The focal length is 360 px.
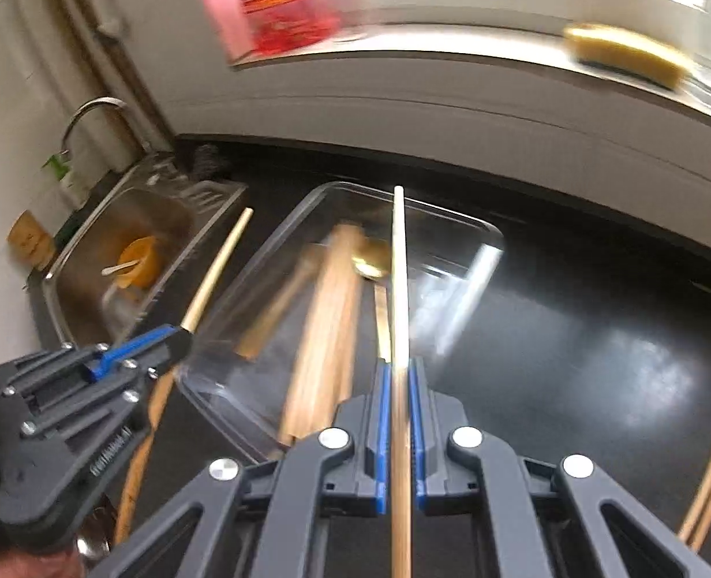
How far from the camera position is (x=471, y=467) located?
0.230ft

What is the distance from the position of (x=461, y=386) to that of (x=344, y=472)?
0.737 ft

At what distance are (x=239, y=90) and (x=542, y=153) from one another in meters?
0.422

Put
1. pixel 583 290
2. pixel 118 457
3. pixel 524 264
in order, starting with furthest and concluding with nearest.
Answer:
pixel 524 264 > pixel 583 290 > pixel 118 457

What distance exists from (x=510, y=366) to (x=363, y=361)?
0.417ft

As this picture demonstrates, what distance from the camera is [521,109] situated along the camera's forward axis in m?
0.257

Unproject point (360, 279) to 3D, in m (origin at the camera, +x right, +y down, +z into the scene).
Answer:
(0.005, -0.009, 0.354)

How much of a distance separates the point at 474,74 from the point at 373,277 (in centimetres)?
21.4

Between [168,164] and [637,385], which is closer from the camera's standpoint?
[637,385]

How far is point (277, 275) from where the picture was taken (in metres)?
0.367

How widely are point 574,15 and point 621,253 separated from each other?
24.7 cm

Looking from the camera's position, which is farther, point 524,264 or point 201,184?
point 201,184

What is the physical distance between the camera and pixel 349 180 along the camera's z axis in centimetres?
45.6

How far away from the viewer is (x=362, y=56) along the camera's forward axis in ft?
0.991

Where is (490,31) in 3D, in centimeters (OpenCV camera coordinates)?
(12.5, -25.6, 26.3)

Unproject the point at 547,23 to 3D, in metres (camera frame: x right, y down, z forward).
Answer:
(0.174, -0.257, 0.230)

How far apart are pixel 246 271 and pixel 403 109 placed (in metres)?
0.232

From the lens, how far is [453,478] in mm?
68

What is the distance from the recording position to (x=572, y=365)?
0.252m

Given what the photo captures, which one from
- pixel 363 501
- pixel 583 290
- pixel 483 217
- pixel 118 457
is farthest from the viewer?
pixel 483 217

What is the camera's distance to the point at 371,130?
0.387 metres

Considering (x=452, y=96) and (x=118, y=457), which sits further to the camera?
(x=452, y=96)

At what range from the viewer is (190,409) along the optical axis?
1.091 ft
